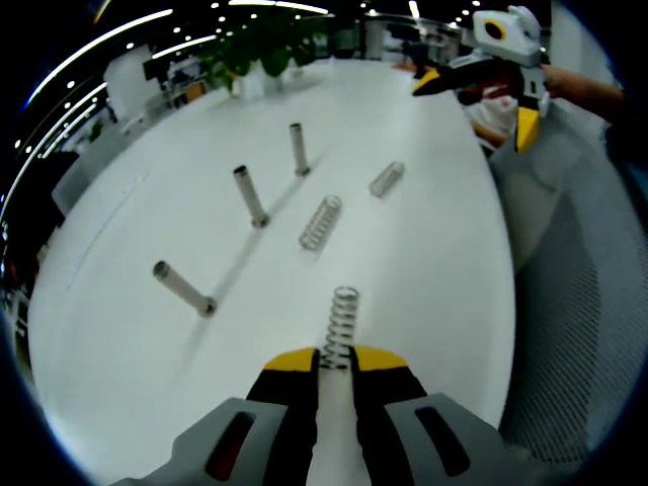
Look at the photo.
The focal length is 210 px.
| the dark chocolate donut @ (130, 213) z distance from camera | no dark chocolate donut visible |
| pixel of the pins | (250, 195) |
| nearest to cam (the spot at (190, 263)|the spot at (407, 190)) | the spot at (190, 263) |
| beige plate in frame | no |
